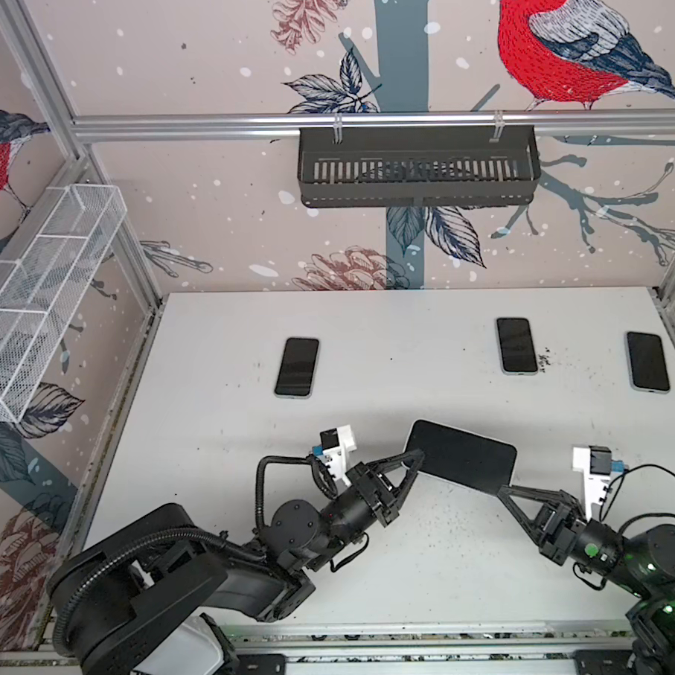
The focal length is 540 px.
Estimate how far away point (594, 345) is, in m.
1.14
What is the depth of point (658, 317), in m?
1.22
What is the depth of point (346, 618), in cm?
80.9
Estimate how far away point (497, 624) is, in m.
0.81
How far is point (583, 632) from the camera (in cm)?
81.1
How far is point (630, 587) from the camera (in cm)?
65.3
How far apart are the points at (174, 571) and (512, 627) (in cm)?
55.6
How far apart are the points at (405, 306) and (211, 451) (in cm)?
53.6
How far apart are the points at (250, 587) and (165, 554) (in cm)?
11.6
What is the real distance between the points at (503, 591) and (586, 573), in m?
0.19
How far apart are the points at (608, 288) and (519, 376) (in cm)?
36.7
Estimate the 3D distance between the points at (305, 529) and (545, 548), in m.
0.29
